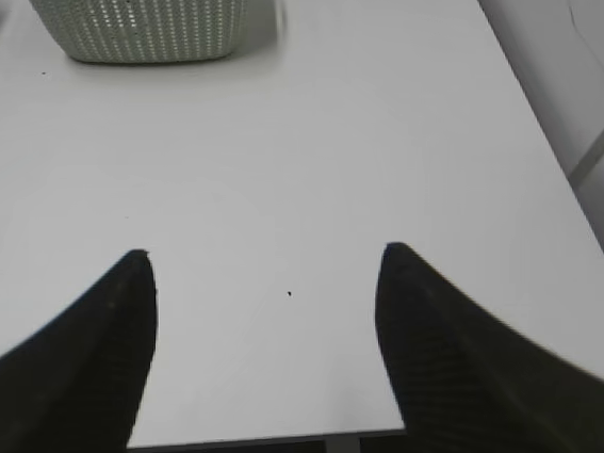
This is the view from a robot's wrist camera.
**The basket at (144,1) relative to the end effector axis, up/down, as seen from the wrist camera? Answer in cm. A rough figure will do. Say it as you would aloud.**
Up by three centimetres.

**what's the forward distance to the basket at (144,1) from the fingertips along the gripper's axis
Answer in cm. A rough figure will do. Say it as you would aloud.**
Thirty-six centimetres.

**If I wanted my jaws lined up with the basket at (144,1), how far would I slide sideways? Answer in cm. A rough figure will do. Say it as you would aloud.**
Left by ten centimetres.

